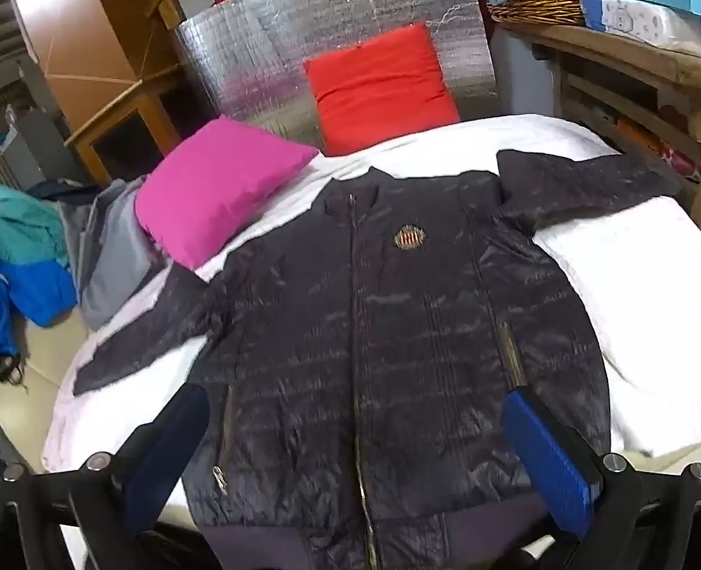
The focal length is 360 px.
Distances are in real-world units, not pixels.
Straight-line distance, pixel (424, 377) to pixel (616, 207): 40.1 cm.
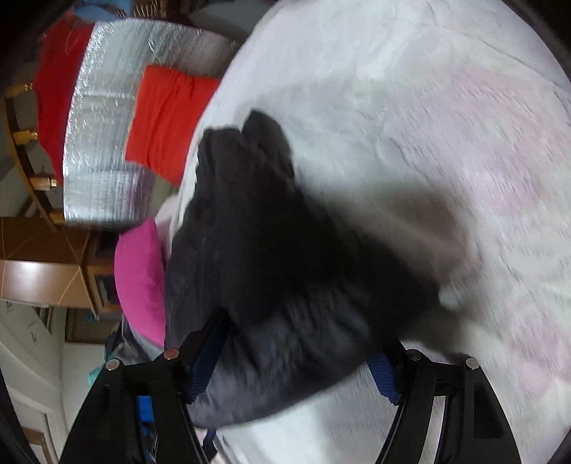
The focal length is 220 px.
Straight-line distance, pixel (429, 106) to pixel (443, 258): 9.6 cm.
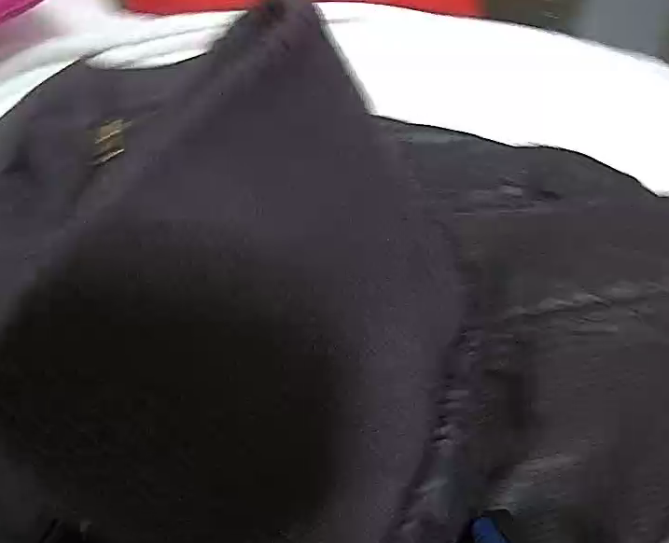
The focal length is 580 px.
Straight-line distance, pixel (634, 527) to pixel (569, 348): 5.9 cm.
